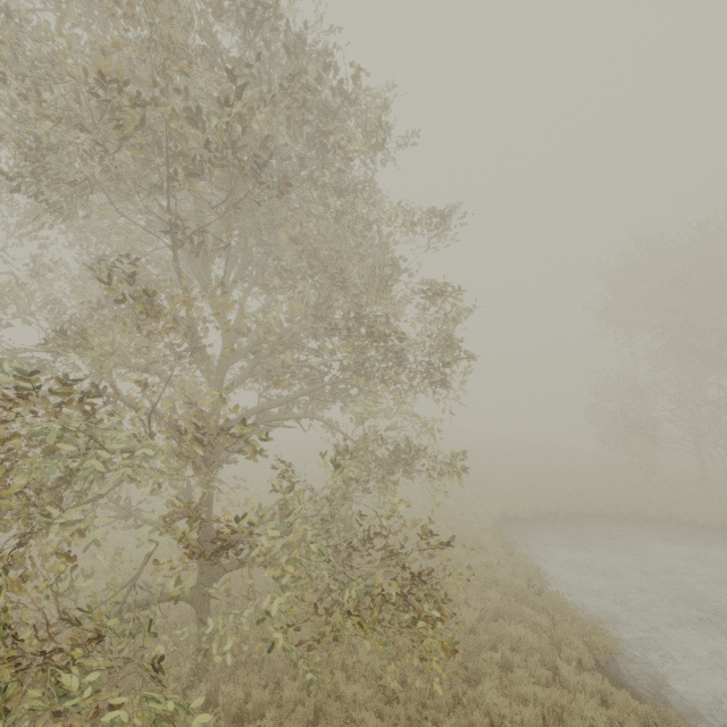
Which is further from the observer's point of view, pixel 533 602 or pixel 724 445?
pixel 724 445

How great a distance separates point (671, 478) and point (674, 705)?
870 inches

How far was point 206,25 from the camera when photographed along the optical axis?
16.9 ft

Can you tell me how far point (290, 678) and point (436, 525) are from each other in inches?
386

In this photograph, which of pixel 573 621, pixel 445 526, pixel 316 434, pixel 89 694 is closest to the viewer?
pixel 89 694

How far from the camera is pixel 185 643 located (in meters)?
6.24

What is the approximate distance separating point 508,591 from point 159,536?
35.9 ft

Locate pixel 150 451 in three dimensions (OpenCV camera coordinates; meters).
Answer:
(-2.96, 1.23, 5.06)

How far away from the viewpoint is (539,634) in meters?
9.84

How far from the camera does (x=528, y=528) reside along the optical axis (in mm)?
17297

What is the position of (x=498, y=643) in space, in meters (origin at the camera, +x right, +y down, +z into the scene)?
(3.40, 7.07, 9.18)

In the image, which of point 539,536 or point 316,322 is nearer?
point 316,322

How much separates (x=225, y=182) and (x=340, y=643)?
1084 cm

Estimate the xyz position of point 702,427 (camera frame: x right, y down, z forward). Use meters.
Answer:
(19.65, 3.72, 21.06)

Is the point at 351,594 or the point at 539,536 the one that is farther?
the point at 539,536

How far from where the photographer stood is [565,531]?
17188 millimetres

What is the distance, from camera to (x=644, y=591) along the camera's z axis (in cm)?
1248

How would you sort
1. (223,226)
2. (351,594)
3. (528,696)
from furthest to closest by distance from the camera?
1. (528,696)
2. (223,226)
3. (351,594)

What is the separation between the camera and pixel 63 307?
8.23 meters

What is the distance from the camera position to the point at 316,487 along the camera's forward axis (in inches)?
865

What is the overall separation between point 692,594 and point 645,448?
14349mm

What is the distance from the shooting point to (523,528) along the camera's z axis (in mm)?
17281
